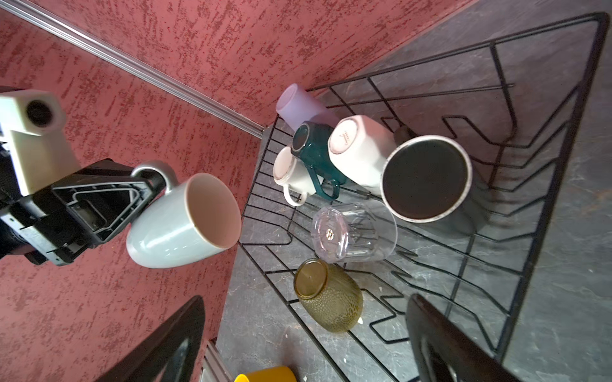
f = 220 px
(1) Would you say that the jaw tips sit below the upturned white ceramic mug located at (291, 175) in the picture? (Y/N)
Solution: Y.
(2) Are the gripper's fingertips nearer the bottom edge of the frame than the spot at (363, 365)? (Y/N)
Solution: N.
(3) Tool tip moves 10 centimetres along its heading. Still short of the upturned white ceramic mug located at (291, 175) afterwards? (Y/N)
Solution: Y
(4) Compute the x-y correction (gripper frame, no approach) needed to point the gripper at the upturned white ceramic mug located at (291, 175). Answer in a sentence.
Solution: Shift 1.7 centimetres left and 8.2 centimetres down.
